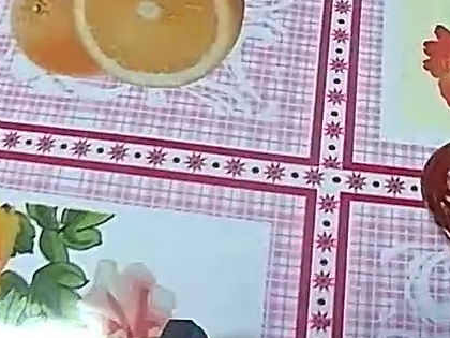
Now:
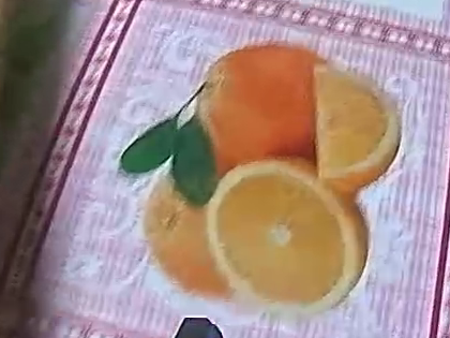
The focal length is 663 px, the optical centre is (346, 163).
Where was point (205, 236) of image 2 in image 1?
[72, 21]
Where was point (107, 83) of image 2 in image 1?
out of view
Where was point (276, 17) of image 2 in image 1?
out of view
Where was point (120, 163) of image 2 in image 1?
out of view
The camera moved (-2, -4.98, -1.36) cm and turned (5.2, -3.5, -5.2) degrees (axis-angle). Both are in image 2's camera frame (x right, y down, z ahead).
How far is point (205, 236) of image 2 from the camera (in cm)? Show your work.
Match in image 1: (72, 21)
Lens distortion: too large to triangulate
Estimated depth ≈ 18.4 cm
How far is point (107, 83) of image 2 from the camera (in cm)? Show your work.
Match in image 1: out of view, so can't triangulate
Estimated depth ≈ 20.2 cm
